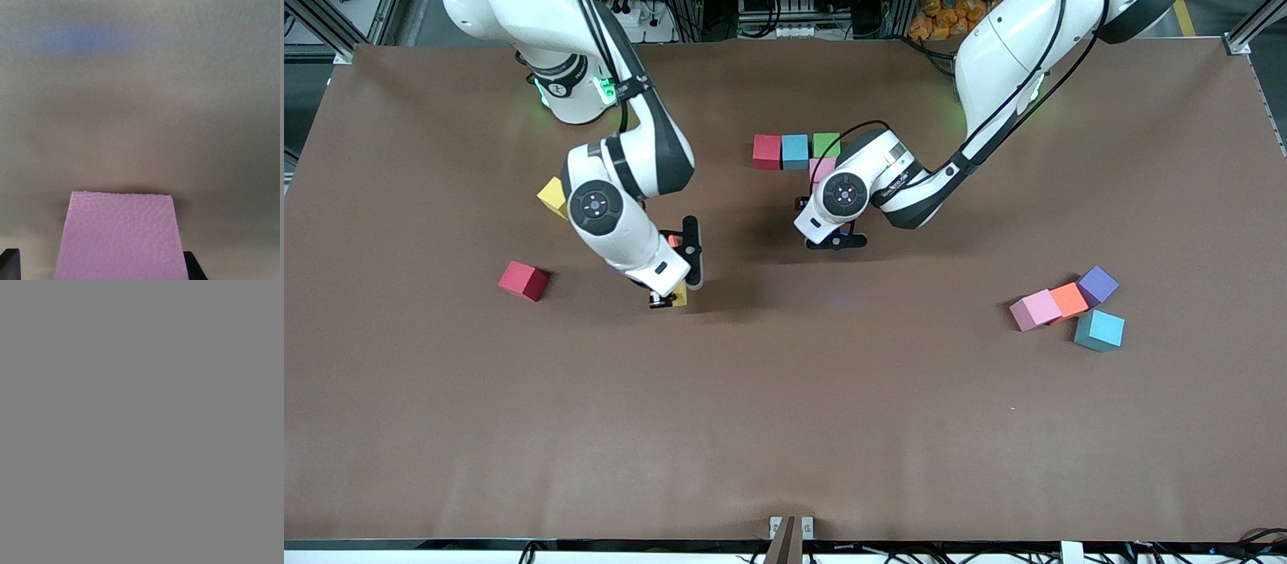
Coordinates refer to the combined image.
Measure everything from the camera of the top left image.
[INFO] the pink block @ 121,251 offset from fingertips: Right: 0.5 inches, then up: 1.0 inches, then back: 1.5 inches
